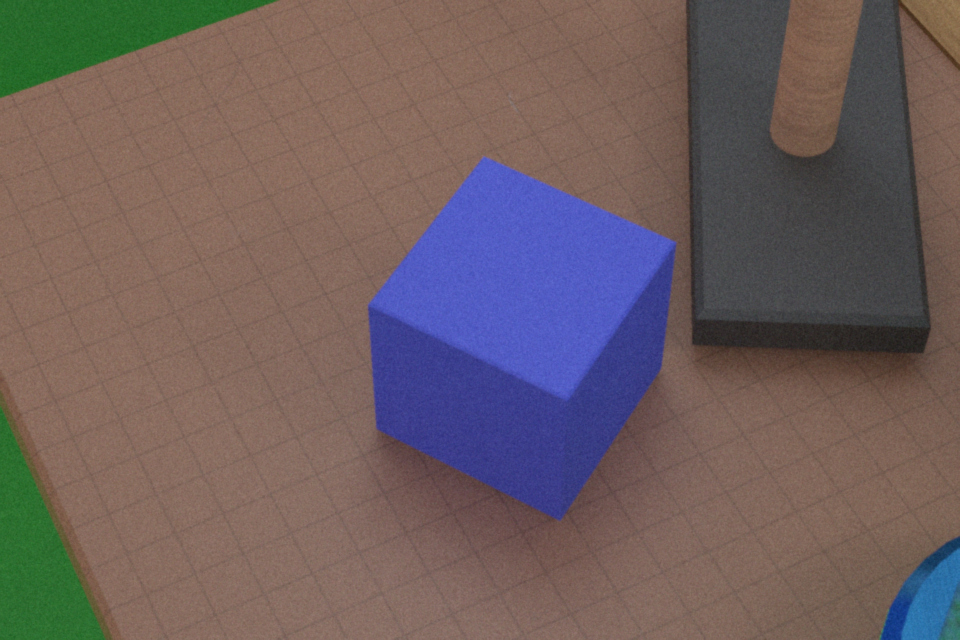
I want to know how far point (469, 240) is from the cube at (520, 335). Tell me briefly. I get 3.0 cm.
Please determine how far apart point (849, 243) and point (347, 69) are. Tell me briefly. It comes to 15.3 cm.
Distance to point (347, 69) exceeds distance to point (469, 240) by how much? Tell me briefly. 10.4 cm more distance.
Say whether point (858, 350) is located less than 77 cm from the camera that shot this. Yes.
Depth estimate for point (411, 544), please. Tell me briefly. The camera is 51.2 cm from point (411, 544).
